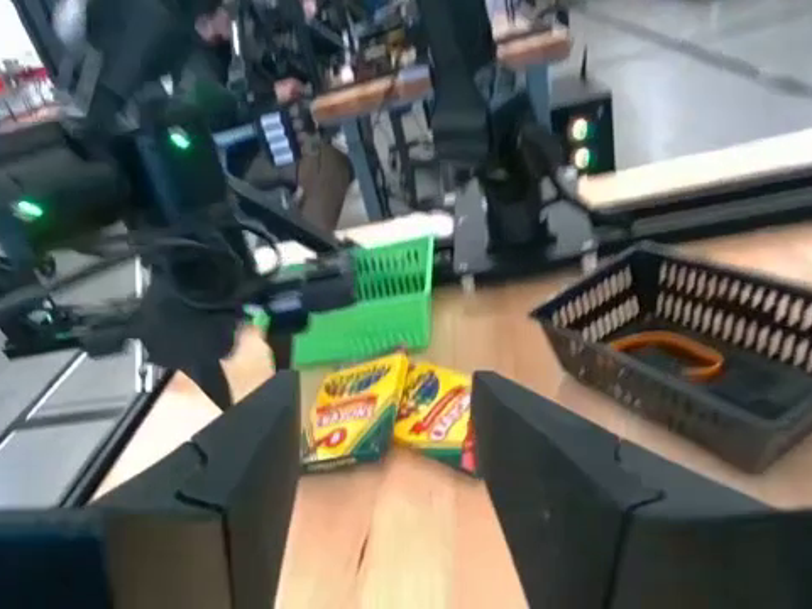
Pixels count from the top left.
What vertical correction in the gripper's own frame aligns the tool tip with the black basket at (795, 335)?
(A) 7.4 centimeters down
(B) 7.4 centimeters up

(A) 7.4 centimeters down

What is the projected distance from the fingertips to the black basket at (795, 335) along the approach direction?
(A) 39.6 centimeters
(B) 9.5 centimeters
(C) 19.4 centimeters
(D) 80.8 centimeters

(C) 19.4 centimeters

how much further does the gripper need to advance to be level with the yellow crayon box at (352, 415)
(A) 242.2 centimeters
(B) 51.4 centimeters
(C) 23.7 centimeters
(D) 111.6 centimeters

(C) 23.7 centimeters

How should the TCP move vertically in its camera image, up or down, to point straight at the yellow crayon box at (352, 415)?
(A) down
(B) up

(A) down

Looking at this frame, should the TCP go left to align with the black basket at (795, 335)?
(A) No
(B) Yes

(A) No

